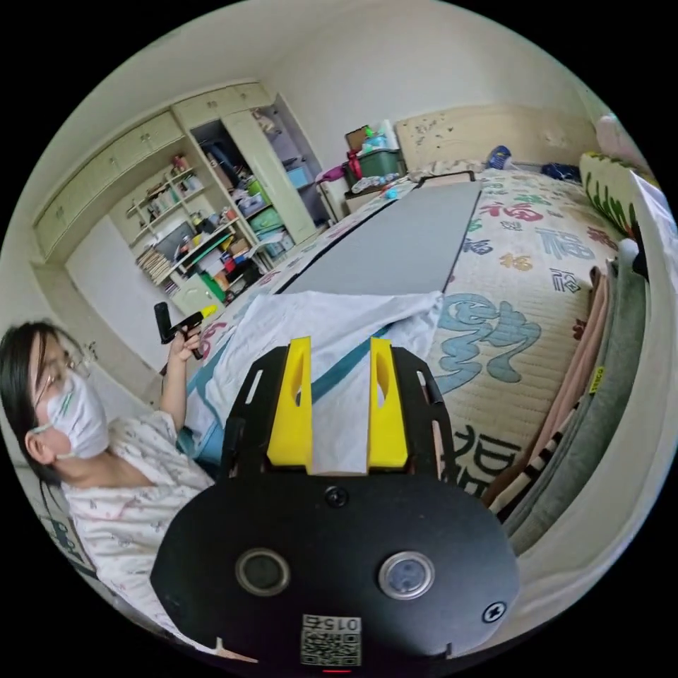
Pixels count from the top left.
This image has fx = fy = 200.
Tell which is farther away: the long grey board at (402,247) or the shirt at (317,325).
long grey board
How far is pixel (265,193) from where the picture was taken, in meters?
2.329
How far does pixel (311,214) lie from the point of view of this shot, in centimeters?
312.7
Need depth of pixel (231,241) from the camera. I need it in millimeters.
2509
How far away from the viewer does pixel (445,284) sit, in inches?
14.1
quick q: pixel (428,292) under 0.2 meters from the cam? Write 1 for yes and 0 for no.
0
